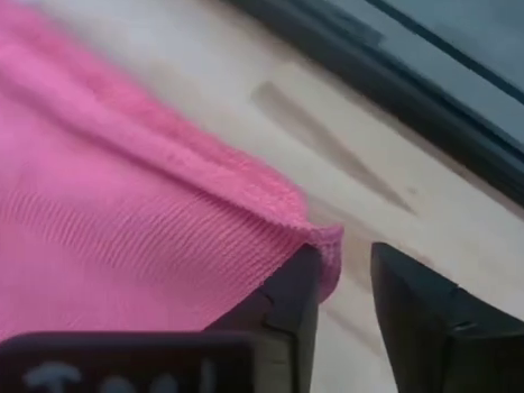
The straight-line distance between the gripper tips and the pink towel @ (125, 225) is 3 inches.
